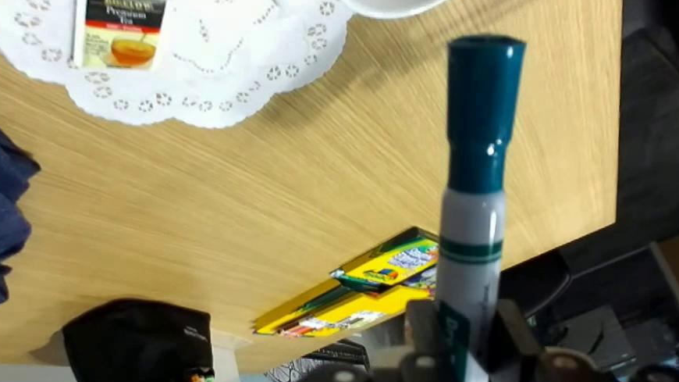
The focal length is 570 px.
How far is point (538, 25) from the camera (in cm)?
51.0
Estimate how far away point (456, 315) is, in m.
0.154
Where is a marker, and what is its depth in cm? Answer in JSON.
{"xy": [485, 56], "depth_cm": 12.7}
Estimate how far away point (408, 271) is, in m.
1.015
